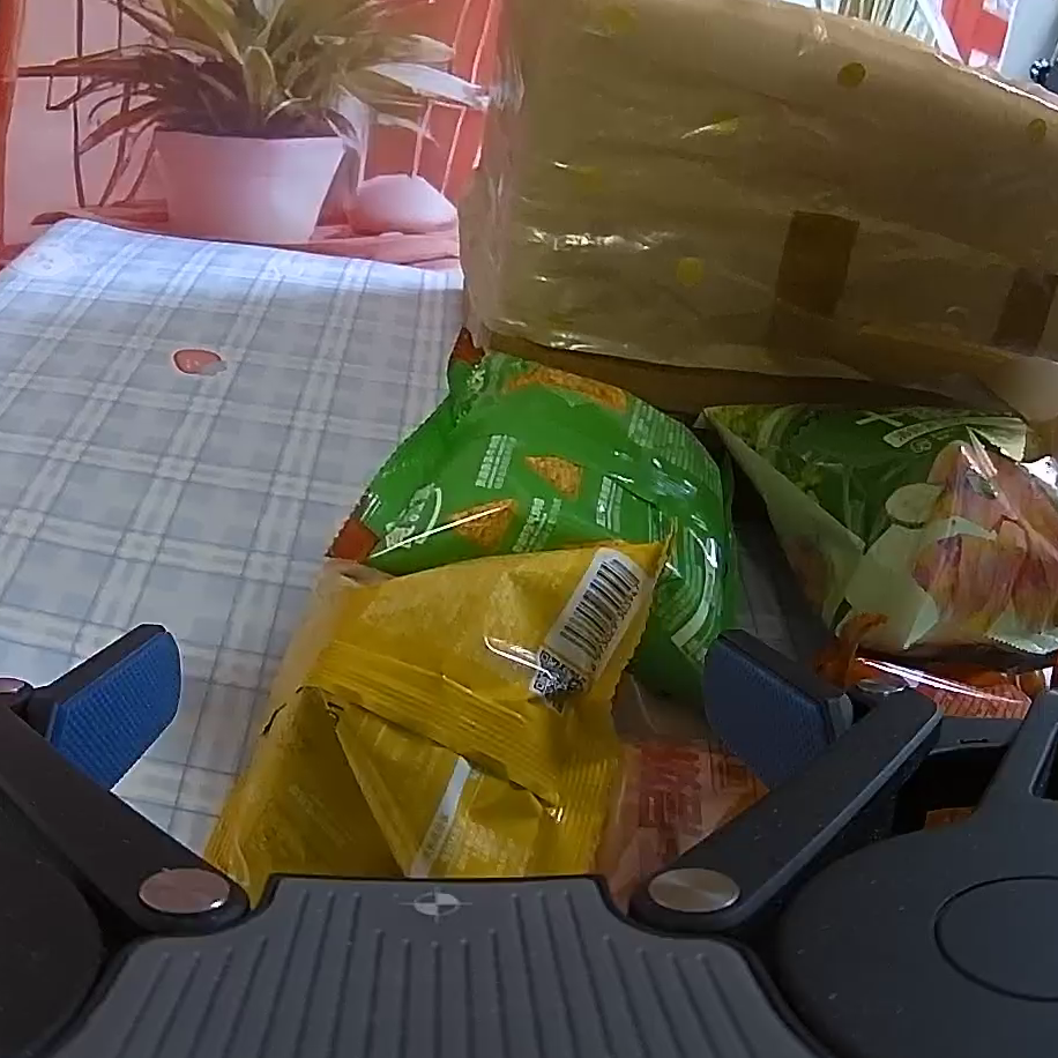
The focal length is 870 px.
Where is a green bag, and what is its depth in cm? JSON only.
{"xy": [534, 456], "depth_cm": 26.4}
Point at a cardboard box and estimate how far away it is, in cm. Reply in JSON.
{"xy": [732, 191], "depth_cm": 29.5}
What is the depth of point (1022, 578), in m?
0.23
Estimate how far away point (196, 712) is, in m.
0.27
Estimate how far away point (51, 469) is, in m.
0.35
